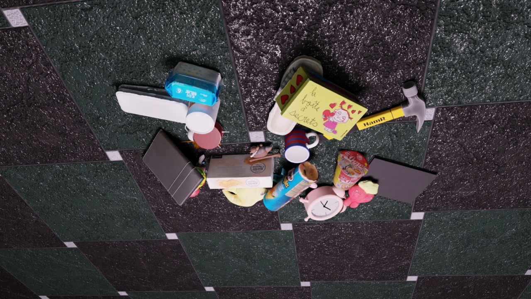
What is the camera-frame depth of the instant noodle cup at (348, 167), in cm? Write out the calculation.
Opposite edges: (347, 150), (347, 189)
Real size parallel to the image plane ≈ 12.8 cm
Apparent size = 189 - 150 = 39 px
Focal length ≈ 380 px
Depth = focal length × real size / apparent size = 380 × 12.8 / 39 = 124.7 cm
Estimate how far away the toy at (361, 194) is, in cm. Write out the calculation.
Opposite edges: (343, 202), (378, 184)
Real size parallel to the image plane ≈ 13.3 cm
Apparent size = √((378 - 343)² + (202 - 184)²) = 39 px
Depth = focal length × real size / apparent size = 380 × 13.3 / 39 = 129.6 cm
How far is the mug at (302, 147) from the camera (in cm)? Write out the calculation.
Opposite edges: (284, 142), (318, 142)
Real size parallel to the image plane ≈ 10.3 cm
Apparent size = 318 - 284 = 34 px
Depth = focal length × real size / apparent size = 380 × 10.3 / 34 = 115.1 cm
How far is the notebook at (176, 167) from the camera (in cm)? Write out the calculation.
Opposite edges: (151, 142), (194, 190)
Real size parallel to the image plane ≈ 20.7 cm
Apparent size = √((194 - 151)² + (190 - 142)²) = 64 px
Depth = focal length × real size / apparent size = 380 × 20.7 / 64 = 122.9 cm
